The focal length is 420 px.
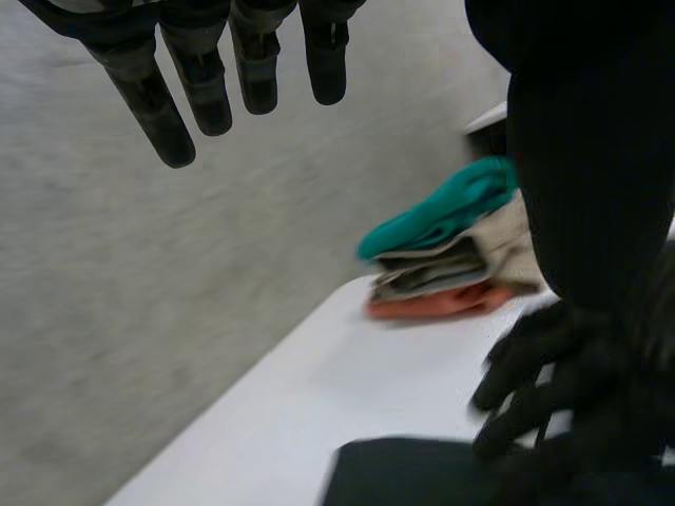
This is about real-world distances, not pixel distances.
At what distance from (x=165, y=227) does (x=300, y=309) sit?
0.313 metres

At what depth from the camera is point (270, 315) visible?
79.5cm

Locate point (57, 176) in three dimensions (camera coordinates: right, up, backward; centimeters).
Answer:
(-39.2, 11.2, -57.2)

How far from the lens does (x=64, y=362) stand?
53.8 centimetres

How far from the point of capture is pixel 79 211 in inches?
22.99

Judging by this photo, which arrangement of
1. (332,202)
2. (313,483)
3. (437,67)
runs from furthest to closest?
(437,67), (332,202), (313,483)

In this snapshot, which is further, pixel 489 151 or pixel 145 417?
pixel 489 151

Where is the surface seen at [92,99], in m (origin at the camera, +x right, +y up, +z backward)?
(-0.376, 0.240, -0.626)

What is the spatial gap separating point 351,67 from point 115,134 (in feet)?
2.370

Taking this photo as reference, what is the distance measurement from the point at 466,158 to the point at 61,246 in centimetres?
142.3

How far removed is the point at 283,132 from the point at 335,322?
0.439 meters

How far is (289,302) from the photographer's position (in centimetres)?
83.5

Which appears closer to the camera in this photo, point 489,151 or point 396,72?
point 396,72

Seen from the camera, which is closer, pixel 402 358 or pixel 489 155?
pixel 402 358

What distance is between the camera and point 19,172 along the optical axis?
0.540m

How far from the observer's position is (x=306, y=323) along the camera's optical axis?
2.715ft

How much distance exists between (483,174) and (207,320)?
0.491 metres

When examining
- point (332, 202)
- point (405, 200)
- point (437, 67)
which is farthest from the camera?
point (437, 67)

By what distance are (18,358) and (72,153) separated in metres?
0.289

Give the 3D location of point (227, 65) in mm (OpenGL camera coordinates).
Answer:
(-224, 385, -830)

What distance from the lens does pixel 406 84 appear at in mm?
1370

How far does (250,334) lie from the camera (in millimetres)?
754

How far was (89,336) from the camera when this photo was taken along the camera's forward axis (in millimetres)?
564
